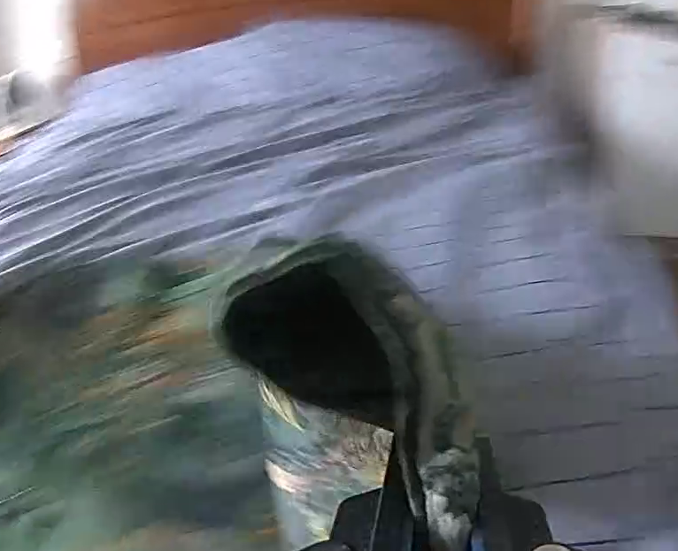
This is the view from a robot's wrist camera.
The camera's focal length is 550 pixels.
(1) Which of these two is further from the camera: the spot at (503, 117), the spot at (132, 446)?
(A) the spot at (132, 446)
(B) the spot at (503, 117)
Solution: B
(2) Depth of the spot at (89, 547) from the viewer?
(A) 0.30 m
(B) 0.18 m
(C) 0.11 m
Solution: A
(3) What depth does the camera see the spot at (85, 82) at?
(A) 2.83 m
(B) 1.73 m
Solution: B
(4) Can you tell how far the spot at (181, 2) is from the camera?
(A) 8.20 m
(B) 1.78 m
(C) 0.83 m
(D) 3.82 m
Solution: B
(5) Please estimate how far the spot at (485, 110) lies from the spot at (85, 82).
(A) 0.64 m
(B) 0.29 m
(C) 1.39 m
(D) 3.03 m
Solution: C
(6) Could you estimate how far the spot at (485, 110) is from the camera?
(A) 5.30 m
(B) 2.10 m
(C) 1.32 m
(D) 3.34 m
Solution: C
